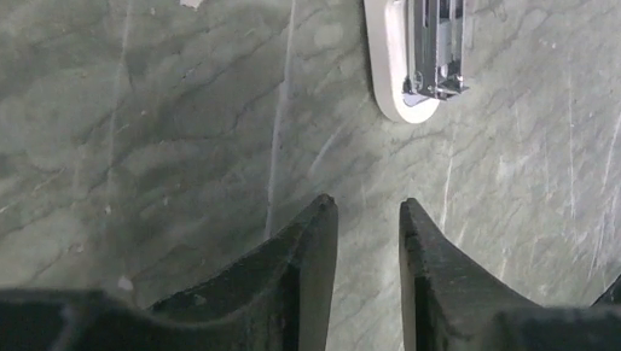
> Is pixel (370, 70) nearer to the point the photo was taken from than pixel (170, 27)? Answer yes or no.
no
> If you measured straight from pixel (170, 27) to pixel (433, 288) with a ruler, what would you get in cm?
8.1 cm
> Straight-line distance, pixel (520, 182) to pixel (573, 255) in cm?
8.3 cm
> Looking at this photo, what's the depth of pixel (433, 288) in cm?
8.2 cm
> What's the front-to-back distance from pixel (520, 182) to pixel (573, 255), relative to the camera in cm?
5.1 cm
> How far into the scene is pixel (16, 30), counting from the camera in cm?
10.4 cm
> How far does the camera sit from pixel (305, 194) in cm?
15.3 cm
